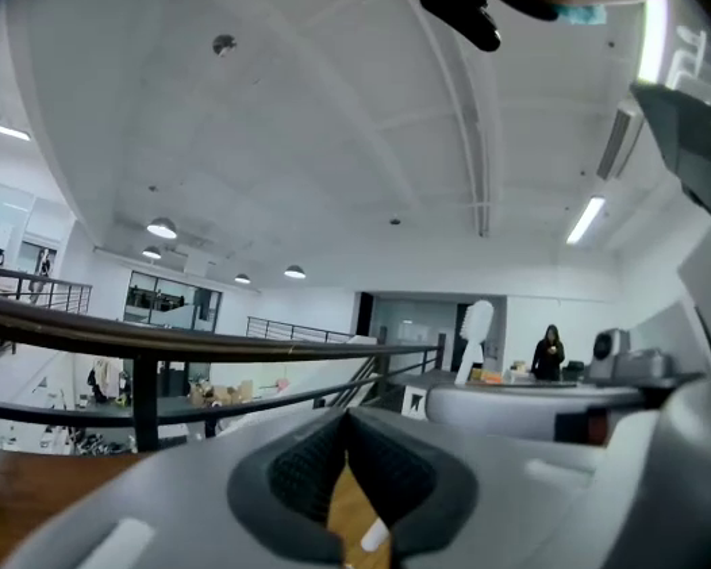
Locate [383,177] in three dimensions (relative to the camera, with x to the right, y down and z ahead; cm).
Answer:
(44.4, -166.7, 303.0)

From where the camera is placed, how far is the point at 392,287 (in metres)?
4.709

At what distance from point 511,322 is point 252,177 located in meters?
5.325

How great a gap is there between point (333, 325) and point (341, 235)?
231.7 centimetres

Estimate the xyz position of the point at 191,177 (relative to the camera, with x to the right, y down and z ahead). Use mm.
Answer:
(-2861, -1999, 2806)

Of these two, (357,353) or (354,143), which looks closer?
(357,353)

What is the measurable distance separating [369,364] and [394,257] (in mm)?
2497

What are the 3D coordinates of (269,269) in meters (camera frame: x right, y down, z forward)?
(-2.920, -0.547, 6.606)

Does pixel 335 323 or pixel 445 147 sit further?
pixel 335 323

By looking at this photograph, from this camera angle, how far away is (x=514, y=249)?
11.676ft

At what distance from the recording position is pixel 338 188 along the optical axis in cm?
337.9

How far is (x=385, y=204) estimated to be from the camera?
3696mm

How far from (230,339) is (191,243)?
6222 mm

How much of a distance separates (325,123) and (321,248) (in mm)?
3708

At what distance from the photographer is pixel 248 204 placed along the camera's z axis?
3.737 m

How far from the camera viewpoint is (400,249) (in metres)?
4.751

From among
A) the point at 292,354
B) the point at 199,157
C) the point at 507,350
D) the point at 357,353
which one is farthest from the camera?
the point at 507,350

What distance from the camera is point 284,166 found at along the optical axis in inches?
113.96

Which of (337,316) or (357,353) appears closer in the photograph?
(357,353)

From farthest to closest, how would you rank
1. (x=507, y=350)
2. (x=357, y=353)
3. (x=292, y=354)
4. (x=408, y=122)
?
(x=507, y=350) → (x=408, y=122) → (x=357, y=353) → (x=292, y=354)

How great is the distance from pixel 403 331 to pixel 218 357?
5753 millimetres

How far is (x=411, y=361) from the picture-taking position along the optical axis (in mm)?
4938

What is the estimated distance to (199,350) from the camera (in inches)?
15.04
